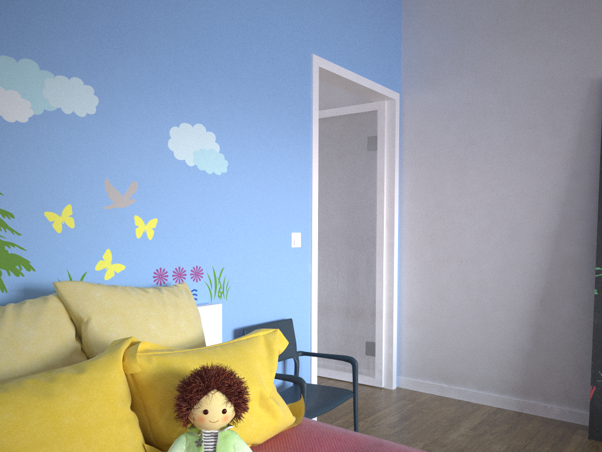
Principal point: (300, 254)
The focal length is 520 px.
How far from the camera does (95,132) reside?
191 cm

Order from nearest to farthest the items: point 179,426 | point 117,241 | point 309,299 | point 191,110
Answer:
1. point 179,426
2. point 117,241
3. point 191,110
4. point 309,299

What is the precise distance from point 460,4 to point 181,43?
2156 millimetres

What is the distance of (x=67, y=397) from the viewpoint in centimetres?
120

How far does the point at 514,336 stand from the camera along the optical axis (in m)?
3.32

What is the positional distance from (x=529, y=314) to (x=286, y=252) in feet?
5.33

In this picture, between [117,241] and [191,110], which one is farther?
[191,110]

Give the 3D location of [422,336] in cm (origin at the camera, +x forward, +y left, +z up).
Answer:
(371, -86, -58)

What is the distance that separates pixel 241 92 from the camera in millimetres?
2496

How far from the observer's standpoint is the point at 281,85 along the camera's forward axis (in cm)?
273

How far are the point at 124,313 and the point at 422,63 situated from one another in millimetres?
2885

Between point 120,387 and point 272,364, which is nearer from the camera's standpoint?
point 120,387

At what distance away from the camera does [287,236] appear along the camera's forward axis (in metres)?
2.80

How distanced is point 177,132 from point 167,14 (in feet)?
1.56

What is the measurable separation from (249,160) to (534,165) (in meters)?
1.82

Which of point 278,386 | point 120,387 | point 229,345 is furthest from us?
point 278,386

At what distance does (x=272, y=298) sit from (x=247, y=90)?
1.05 metres

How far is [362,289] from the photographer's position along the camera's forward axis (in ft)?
12.7

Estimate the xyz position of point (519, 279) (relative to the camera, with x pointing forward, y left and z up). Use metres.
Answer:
(3.29, -1.38, -0.15)

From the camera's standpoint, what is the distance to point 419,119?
3.68 meters

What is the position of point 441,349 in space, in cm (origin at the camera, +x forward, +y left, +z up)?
(362, -98, -66)

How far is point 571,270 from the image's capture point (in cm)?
310

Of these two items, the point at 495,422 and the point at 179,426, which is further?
the point at 495,422
